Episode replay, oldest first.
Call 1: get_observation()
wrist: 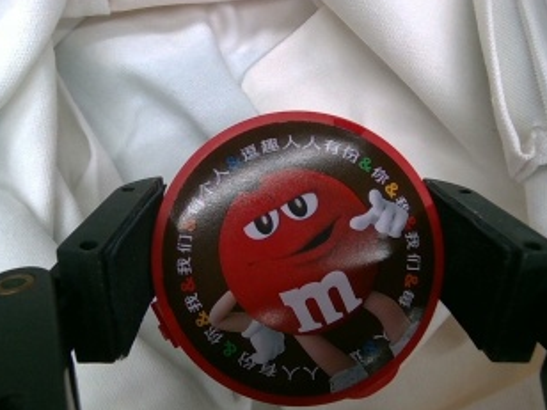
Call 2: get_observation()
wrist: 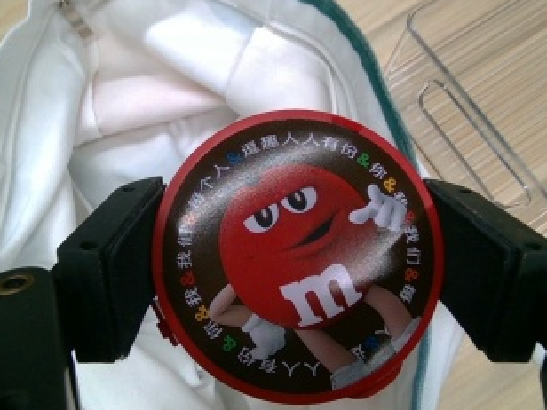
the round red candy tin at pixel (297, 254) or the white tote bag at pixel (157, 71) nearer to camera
round red candy tin
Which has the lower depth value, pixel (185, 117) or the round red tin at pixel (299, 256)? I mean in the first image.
round red tin at pixel (299, 256)
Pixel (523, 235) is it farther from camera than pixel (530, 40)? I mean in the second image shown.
no
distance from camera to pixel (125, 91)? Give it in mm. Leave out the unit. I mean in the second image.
255
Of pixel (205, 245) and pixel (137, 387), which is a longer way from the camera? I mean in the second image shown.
pixel (137, 387)
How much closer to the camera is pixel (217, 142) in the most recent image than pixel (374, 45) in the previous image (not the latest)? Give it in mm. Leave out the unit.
78
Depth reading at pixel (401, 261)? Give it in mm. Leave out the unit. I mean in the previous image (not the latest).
82
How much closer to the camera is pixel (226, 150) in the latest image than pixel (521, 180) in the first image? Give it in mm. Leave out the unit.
51
